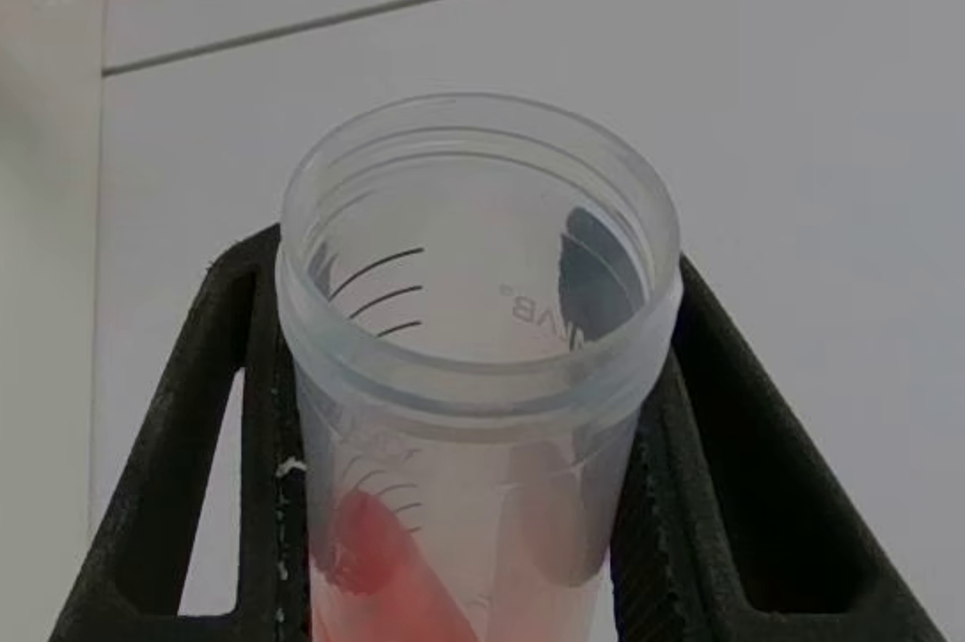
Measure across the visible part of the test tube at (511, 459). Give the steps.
Real size: about 2.8 cm
Opposite edges: (303, 449), (627, 466)
Size in pixels = sqrt((627 - 303)^2 + (466 - 449)^2) = 324 px
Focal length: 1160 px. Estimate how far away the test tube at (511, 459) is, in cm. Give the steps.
Depth = focal length * real size / size in pixels = 1160 * 2.8 / 324 = 10.0 cm
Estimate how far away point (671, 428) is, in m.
0.097
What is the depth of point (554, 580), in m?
0.108
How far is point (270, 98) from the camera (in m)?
0.437
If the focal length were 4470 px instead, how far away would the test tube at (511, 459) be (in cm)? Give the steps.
Depth = focal length * real size / size in pixels = 4470 * 2.8 / 324 = 38.6 cm
